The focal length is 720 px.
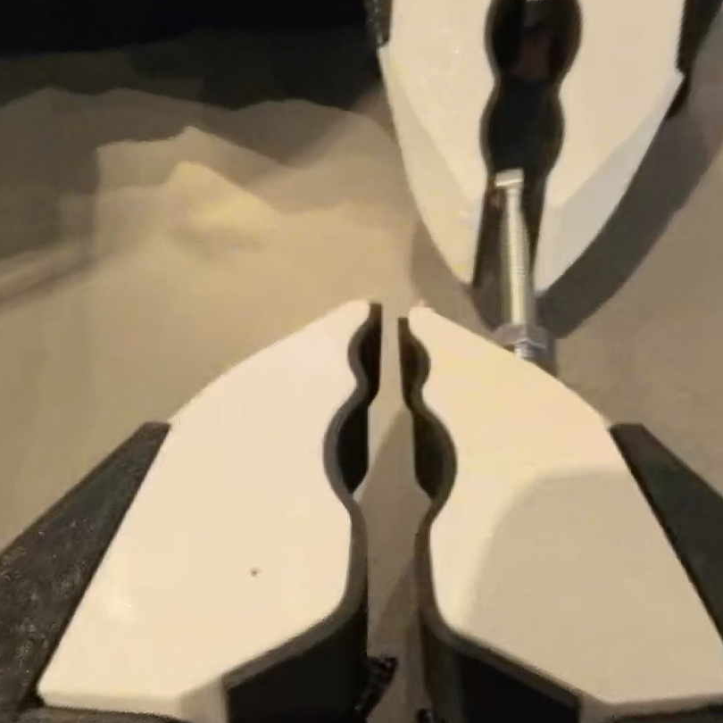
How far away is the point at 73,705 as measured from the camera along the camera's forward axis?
2.49 inches

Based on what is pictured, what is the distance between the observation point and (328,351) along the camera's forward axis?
0.365 feet

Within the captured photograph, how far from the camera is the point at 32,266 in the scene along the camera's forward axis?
0.739 feet

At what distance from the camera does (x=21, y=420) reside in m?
0.19

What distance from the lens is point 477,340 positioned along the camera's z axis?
0.11 m

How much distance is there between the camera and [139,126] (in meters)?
0.26

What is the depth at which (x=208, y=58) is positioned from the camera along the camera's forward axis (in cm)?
27.7

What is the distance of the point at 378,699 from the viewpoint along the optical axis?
0.472ft
